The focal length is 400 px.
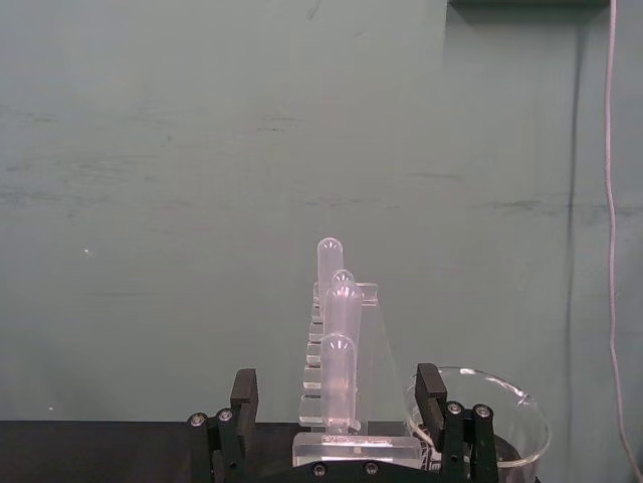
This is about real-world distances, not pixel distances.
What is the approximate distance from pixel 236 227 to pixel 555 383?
736 mm

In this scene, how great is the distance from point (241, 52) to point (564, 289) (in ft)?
2.341

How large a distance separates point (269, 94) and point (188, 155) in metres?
0.173

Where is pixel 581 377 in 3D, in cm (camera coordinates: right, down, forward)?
(55.0, 28.4, 82.4)

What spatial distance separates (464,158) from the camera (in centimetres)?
66.8

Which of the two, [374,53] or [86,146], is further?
[86,146]

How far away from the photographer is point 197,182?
0.686 m

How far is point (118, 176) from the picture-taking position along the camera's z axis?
0.683 m

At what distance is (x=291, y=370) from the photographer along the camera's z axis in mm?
819

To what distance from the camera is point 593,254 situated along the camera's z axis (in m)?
0.716

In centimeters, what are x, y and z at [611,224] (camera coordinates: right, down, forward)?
(51.2, -3.1, 68.9)

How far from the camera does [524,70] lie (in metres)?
0.632

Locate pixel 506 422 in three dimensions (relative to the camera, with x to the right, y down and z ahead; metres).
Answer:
(0.132, 0.126, 0.277)

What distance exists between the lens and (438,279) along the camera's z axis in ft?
2.433

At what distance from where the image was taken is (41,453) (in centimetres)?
36.2

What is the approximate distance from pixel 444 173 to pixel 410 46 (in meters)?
0.210

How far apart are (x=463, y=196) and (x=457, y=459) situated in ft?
2.050

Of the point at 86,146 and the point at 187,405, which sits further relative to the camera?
the point at 187,405

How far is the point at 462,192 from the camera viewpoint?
0.684 meters

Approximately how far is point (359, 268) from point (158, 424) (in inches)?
17.10
